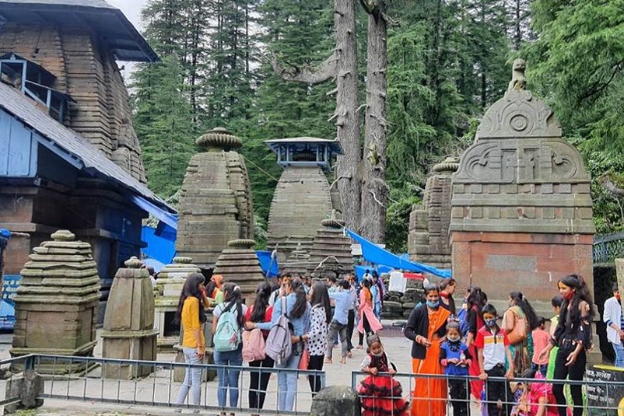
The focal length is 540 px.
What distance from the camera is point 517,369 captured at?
20.8ft

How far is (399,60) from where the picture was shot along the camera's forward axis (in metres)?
32.6

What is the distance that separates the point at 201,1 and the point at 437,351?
40071 mm

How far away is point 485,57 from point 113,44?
24.3 meters

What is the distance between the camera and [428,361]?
5.96 m

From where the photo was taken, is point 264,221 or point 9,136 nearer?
point 9,136

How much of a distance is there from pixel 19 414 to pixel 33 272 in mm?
2868

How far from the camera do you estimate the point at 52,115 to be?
19584mm

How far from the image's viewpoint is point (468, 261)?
9.71m

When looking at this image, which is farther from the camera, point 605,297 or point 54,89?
point 54,89

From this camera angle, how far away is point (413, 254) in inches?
745

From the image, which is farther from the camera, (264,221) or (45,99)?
(264,221)

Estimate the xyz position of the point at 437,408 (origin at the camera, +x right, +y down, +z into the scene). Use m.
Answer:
(1.33, 2.13, 5.72)

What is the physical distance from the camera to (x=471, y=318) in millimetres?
6401

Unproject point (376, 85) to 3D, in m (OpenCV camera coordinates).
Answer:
(2.98, -5.71, 24.91)

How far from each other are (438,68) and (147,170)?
19544 millimetres

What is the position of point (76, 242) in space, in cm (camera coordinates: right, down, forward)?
(-371, 55, 850)

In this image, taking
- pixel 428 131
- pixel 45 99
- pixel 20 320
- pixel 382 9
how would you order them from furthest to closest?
pixel 428 131 > pixel 382 9 > pixel 45 99 > pixel 20 320

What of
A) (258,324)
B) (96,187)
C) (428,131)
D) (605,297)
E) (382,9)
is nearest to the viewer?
(258,324)

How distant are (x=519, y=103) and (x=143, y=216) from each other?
51.8 feet

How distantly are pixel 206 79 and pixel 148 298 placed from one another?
107 ft

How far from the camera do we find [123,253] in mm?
19126

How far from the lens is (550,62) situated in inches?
438
